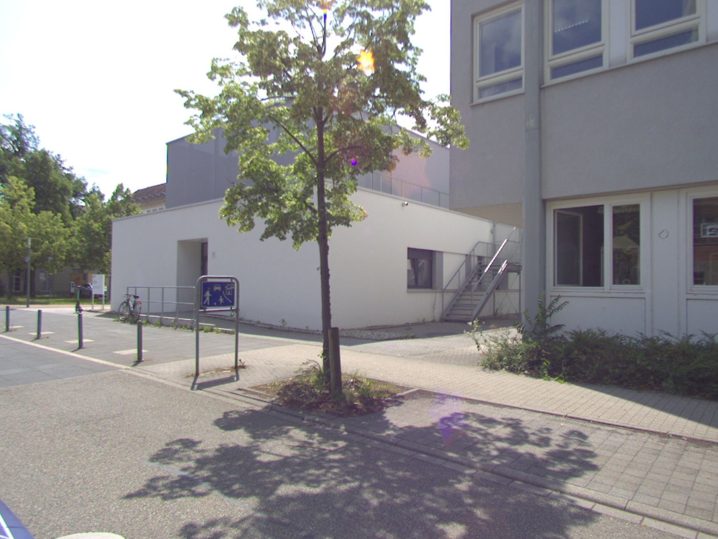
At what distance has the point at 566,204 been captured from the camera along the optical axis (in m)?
9.45

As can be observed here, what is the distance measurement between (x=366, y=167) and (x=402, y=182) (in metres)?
15.0

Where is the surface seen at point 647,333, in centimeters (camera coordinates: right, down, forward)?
(427, 91, 693)

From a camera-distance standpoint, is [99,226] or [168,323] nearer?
[168,323]

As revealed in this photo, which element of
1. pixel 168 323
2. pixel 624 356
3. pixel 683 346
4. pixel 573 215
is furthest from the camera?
pixel 168 323

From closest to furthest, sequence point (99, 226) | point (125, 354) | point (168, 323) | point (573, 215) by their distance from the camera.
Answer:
point (125, 354) < point (573, 215) < point (168, 323) < point (99, 226)

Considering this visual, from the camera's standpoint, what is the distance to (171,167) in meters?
23.2

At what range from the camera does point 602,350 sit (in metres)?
7.33

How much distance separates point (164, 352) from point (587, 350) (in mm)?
8349

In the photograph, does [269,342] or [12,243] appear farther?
[12,243]

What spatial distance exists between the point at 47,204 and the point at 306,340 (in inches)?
1819

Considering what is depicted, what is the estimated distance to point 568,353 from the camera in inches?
300

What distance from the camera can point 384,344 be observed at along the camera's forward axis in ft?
37.6

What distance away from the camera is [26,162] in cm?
4660

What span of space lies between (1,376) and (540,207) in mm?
10059

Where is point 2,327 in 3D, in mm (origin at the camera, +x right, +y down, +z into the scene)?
(-12248, 1944, 16739)

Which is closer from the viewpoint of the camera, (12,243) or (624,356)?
(624,356)

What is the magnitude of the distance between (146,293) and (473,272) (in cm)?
1435

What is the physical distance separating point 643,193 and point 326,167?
5921 millimetres

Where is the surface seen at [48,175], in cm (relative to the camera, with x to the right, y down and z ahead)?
(-3030, -895, 4752)

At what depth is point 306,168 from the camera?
6.96 meters

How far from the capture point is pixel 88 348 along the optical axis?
1141 cm

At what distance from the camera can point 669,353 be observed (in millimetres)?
6608
